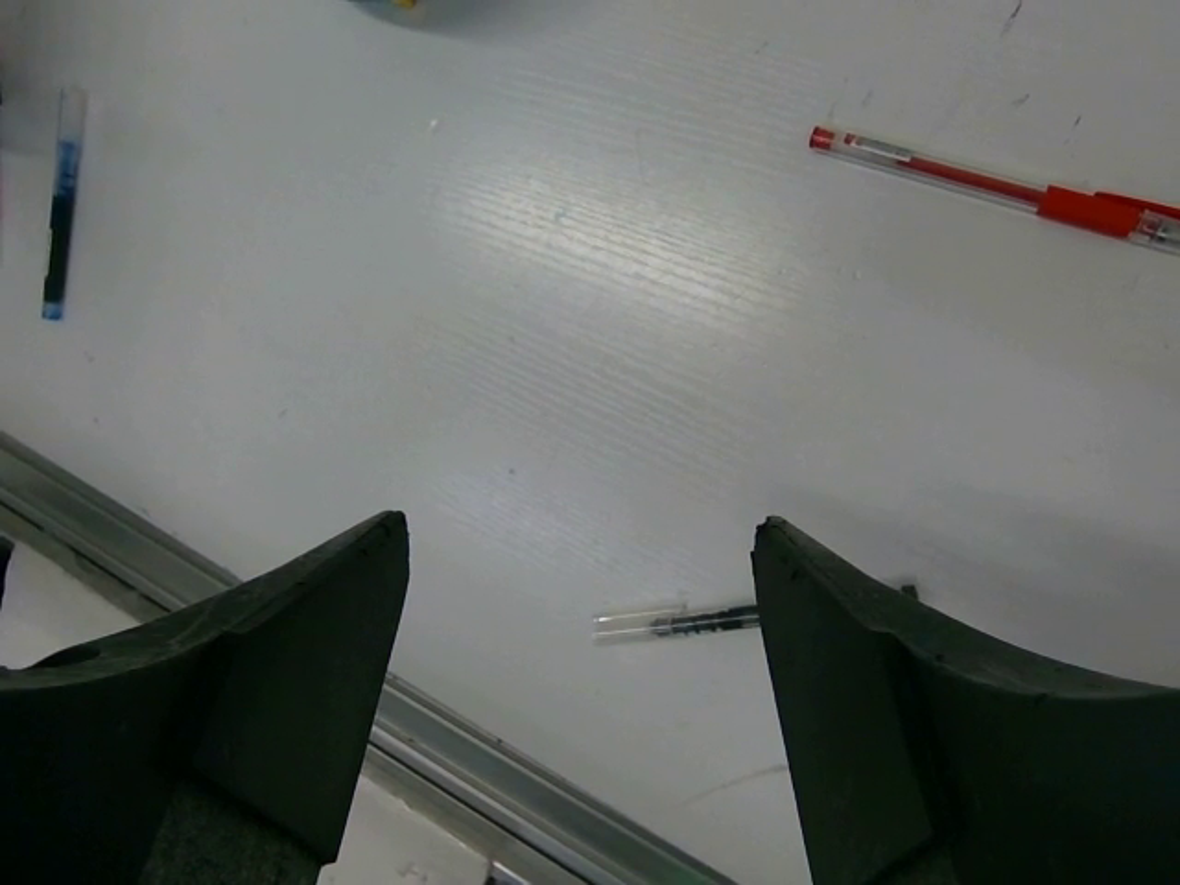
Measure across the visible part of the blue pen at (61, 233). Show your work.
Actual size ~ 14.2 cm
Opposite edges: (54, 320), (74, 88)
Size in the image = sqrt((74 - 54)**2 + (320 - 88)**2) = 233 px
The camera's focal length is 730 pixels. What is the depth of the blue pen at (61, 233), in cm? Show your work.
Distance = focal length * actual size / size in the image = 730 * 14.2 / 233 = 44.5 cm
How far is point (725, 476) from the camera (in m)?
0.308
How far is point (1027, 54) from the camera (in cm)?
24.9
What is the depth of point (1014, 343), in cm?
26.1
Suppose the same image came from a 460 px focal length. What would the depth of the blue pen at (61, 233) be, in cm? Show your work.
Distance = focal length * actual size / size in the image = 460 * 14.2 / 233 = 28.0 cm
